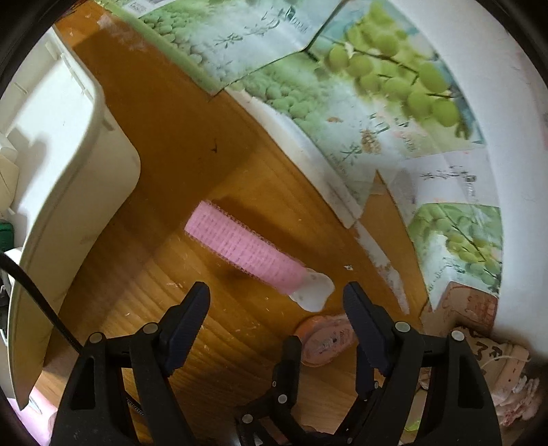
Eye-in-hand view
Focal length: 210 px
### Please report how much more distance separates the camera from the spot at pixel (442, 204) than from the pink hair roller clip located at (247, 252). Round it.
5 centimetres.

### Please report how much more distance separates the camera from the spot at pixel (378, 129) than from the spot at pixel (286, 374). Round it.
6 centimetres.

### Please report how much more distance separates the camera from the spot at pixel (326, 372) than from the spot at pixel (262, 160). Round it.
4 centimetres.

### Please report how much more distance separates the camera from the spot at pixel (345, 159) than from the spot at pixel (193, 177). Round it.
3 centimetres.

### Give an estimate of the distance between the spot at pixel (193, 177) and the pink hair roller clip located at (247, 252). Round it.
6 centimetres.

